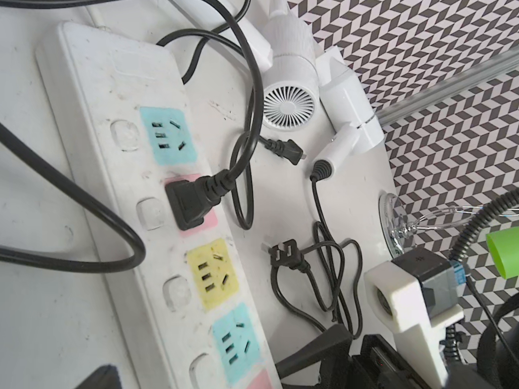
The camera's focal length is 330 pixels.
Suppose I flip the picture like a mirror. Where does the power strip at (x=92, y=79) land relative to the loose plug at (x=285, y=257): left or right? Answer: right
A person facing toward the camera: which side of the loose plug at (x=285, y=257) is the power strip at (x=92, y=79) on for them, right or left? Answer: right
In a depth map coloured red for near and blue for far, would the loose plug at (x=285, y=257) be bluer than the power strip at (x=92, y=79)? Answer: yes
